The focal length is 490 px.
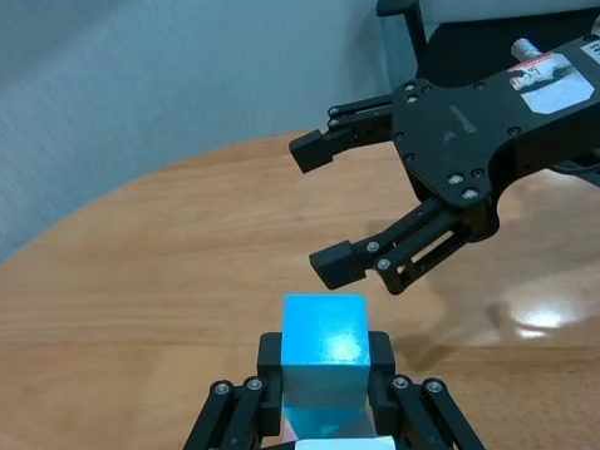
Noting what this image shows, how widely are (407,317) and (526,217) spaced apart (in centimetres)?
10.8

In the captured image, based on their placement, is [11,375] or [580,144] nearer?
[580,144]

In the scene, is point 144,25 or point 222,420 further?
point 144,25

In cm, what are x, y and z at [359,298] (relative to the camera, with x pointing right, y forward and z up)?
(2.2, 18.1, -2.7)

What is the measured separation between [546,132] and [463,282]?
12.8cm

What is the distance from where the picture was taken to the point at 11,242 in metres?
0.467

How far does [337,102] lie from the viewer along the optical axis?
1.077 metres

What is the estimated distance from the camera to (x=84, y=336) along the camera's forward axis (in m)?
0.354

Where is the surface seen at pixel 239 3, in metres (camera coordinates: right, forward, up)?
(-0.091, 0.730, 0.334)

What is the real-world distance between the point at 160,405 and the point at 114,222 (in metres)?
0.203

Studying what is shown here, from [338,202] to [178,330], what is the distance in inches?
5.95

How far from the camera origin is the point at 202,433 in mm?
134

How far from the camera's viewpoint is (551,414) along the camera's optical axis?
0.776 ft

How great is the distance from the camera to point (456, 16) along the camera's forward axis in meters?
1.198

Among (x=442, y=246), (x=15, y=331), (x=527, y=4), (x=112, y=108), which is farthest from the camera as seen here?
(x=527, y=4)

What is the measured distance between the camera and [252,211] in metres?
0.403

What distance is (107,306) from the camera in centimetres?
36.9

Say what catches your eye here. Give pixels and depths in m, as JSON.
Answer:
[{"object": "held block", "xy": [325, 346], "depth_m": 0.167}]
